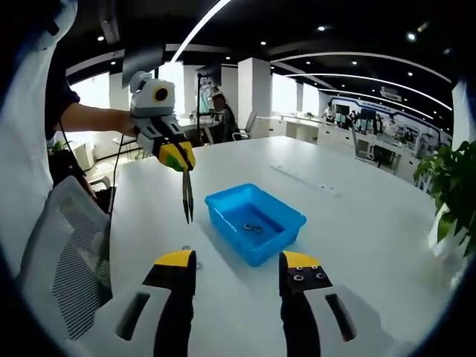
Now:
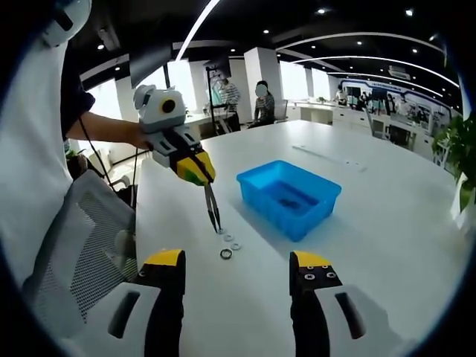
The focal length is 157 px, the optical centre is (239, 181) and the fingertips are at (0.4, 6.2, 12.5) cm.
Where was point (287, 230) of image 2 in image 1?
[246, 256]
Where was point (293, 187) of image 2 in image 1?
[261, 211]
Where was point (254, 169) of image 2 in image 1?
[223, 192]
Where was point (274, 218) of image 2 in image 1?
[236, 243]
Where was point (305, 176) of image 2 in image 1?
[272, 202]
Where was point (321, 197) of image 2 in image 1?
[286, 225]
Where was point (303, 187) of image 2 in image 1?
[270, 213]
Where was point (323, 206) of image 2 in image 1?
[286, 234]
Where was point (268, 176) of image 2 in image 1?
[237, 199]
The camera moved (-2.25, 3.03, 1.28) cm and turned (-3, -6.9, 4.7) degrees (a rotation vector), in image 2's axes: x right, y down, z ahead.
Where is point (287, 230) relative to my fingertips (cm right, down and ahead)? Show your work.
In image 1: (246, 256)
Lens distortion: too large to triangulate
Depth ≈ 21.8 cm
Right of the camera ≈ 7.2 cm
Down from the camera ≈ 7.3 cm
From the fingertips = (right, down, depth) - fingertips = (7.2, 7.3, 21.8) - (0.4, 6.2, 12.5) = (6.8, 1.1, 9.3) cm
Between the fingers? no
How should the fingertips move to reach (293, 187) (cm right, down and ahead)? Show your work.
In image 1: (261, 211)
Lens distortion: too large to triangulate
Depth ≈ 33.1 cm
Right of the camera ≈ 11.9 cm
Down from the camera ≈ 1.1 cm
From the fingertips = (right, down, depth) - fingertips = (11.9, 1.1, 33.1) - (0.4, 6.2, 12.5) = (11.5, -5.1, 20.6) cm
Between the fingers? no
